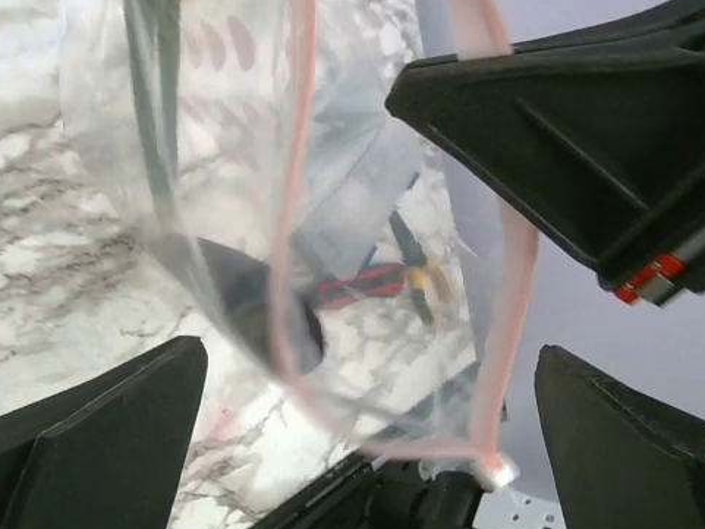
1. How far apart are the point at <682, 185> and the point at <132, 510> in real space, point to point? I need it in centimetres.
15.3
2. How far does the camera sit from the point at <267, 459>? I need it in centimetres.
51.4
3. Estimate depth: the point at <503, 52>. I need it in centimetres.
16.0
